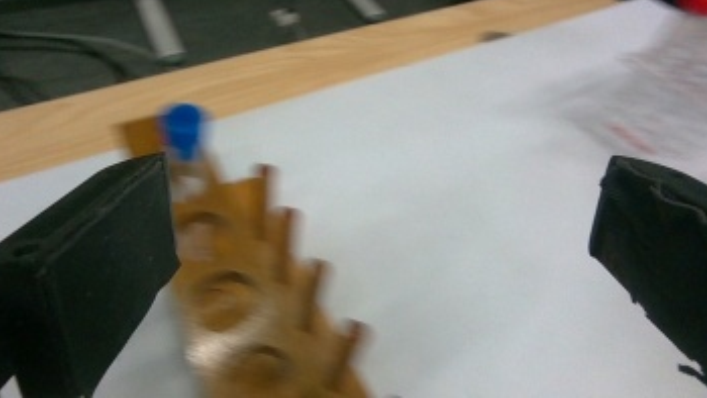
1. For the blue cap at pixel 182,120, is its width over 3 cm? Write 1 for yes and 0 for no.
0
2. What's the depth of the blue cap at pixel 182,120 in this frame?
I'd estimate 16.4 cm.
